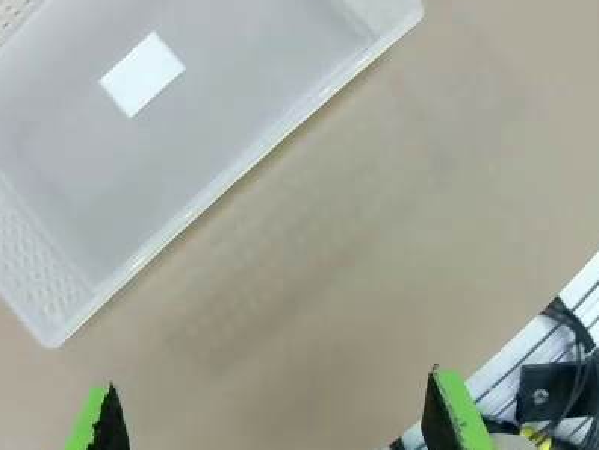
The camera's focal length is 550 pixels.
Prompt: How much distance separates the camera from the surface at (384, 238)? No need to be exact. Reply in plain English.
Response: That's 36 cm.

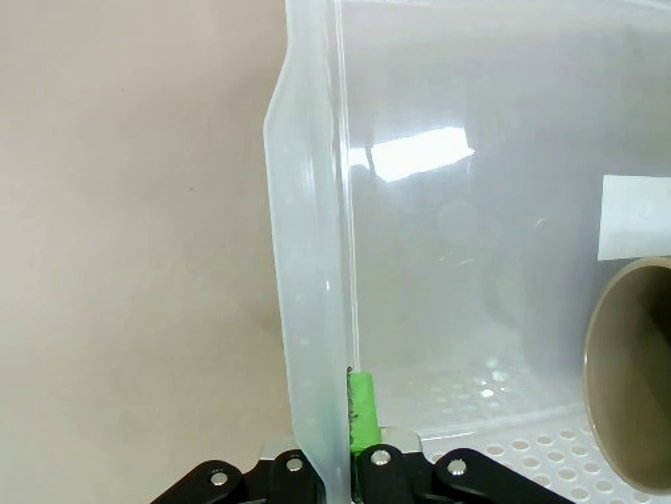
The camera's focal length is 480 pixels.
Prompt: How much distance separates the camera from the surface at (123, 364)? No need to be exact. Reply in plain English.
Response: That's 22 cm.

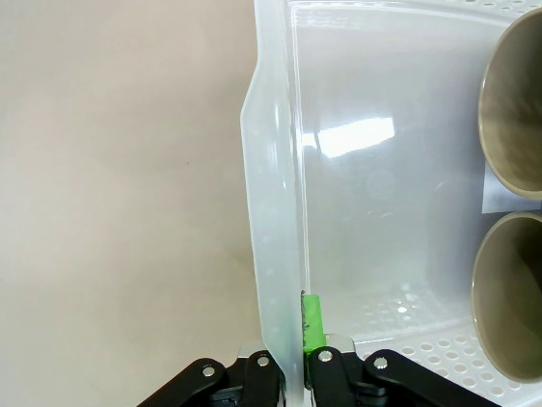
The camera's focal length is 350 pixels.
Prompt: How much distance separates the camera from the surface at (54, 61)? No need to be exact. Reply in plain English.
Response: That's 19 cm.

